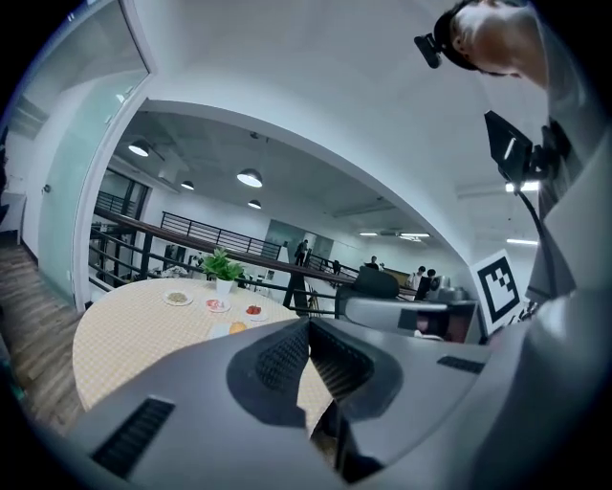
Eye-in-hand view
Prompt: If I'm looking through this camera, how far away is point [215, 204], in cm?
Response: Maybe 559.6 cm.

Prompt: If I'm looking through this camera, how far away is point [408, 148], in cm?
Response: Maybe 173.6 cm.

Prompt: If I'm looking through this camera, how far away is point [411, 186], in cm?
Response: Maybe 174.0 cm.

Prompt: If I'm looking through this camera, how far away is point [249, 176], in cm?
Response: Maybe 245.5 cm.

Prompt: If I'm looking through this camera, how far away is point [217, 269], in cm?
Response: Maybe 73.0 cm.

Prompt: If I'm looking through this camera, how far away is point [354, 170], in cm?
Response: Maybe 145.6 cm.

